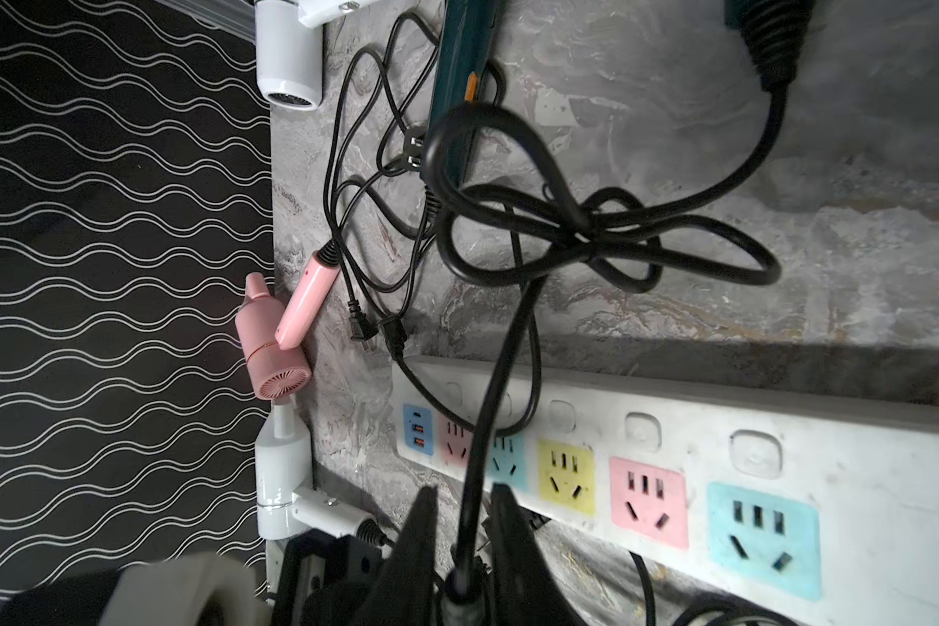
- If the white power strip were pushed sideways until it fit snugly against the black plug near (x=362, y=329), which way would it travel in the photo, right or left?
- Left
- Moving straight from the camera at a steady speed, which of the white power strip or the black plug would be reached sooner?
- The white power strip
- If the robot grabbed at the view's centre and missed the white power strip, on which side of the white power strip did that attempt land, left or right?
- Left
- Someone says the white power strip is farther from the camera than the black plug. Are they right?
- No
